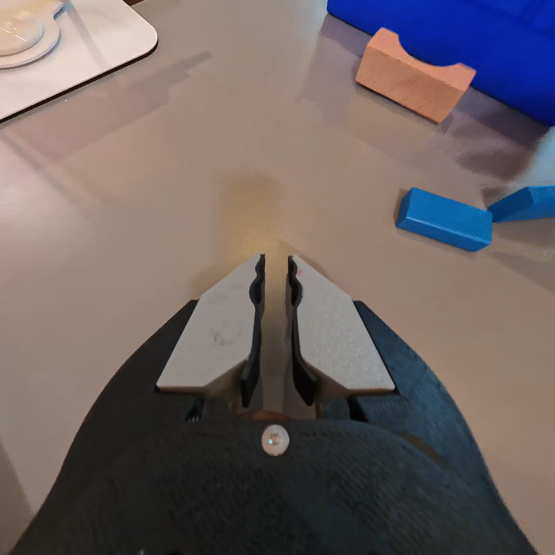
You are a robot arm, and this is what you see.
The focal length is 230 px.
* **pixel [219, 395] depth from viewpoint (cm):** 7
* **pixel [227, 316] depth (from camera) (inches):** 3
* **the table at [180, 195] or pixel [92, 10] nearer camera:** table at [180, 195]
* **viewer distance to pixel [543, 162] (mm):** 210
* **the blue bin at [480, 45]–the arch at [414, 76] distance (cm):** 8
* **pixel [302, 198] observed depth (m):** 0.19
